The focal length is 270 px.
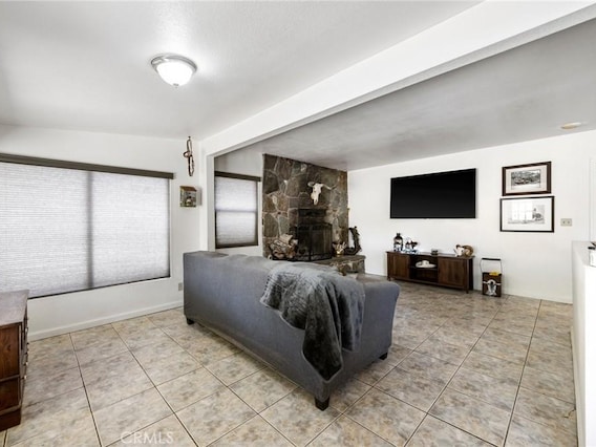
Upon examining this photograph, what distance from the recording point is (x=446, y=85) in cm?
241

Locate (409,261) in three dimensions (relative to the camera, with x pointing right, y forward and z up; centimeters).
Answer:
(214, 523, -74)

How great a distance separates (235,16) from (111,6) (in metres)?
0.63

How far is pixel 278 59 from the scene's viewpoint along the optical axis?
1.97 meters

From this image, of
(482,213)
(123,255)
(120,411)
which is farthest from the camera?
(482,213)

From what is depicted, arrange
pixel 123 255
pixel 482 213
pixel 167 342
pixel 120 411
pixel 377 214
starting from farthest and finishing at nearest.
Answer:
pixel 377 214 > pixel 482 213 > pixel 123 255 > pixel 167 342 > pixel 120 411

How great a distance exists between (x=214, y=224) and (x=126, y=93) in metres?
2.11

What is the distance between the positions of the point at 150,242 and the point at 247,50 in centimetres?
289

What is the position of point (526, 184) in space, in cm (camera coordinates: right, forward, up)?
(359, 429, 62)

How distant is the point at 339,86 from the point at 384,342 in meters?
2.22

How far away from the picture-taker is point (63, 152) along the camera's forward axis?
120 inches

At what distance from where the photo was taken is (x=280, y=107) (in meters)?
2.74

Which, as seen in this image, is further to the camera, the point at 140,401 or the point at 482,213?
the point at 482,213

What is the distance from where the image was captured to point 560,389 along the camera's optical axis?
2.01 m

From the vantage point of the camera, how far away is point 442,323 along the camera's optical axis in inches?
129

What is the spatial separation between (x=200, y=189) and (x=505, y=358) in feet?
13.5

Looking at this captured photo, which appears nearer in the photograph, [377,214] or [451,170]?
[451,170]

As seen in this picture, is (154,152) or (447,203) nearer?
(154,152)

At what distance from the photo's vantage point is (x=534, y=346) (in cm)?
266

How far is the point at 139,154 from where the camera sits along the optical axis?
3.58 m

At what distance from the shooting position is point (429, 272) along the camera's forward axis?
5125mm

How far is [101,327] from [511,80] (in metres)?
4.95

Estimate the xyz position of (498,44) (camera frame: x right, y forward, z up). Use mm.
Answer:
(1089, 1480, 972)
